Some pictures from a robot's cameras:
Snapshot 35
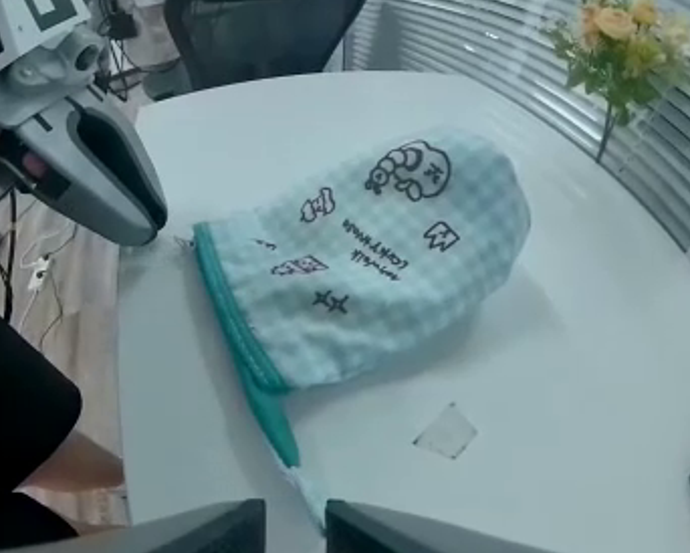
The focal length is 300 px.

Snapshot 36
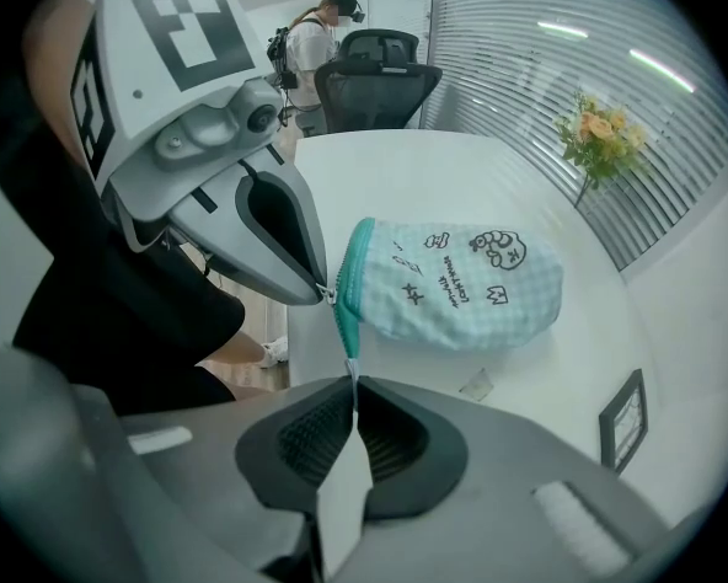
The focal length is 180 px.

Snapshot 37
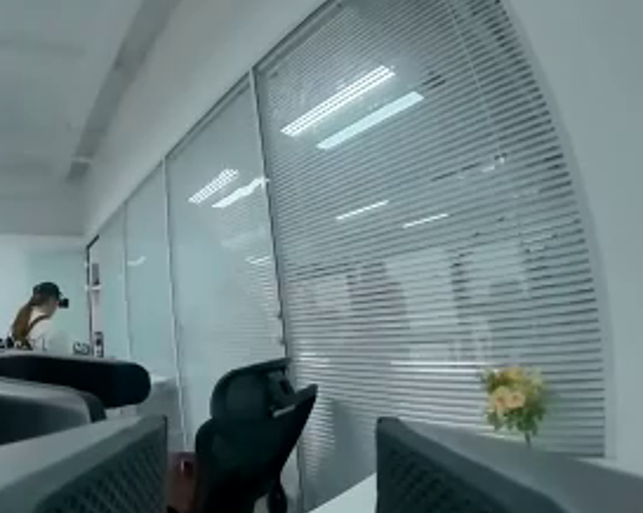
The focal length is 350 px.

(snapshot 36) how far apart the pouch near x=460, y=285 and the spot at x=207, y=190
179 millimeters.
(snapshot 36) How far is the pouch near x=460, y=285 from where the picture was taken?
145 millimeters.
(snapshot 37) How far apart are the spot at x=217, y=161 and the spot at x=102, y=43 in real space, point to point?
1864 millimeters.
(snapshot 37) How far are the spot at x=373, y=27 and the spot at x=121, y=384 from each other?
1412 millimeters.
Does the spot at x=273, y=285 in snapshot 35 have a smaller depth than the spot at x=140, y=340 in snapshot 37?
Yes.
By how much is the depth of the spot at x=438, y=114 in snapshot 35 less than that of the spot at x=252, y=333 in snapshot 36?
561 millimeters.
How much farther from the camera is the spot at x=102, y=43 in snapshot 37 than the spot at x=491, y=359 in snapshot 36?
2259 millimeters.
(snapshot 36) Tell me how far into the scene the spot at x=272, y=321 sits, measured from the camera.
1007 millimeters.
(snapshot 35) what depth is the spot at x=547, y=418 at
147 millimeters.
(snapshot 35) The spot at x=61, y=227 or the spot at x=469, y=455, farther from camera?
The spot at x=61, y=227.
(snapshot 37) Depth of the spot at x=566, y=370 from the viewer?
792 millimeters.
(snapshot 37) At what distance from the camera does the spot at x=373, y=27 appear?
1194 millimeters.
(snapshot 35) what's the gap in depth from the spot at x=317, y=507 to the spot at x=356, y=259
65 millimeters.
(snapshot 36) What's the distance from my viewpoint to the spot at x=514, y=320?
120 millimeters.
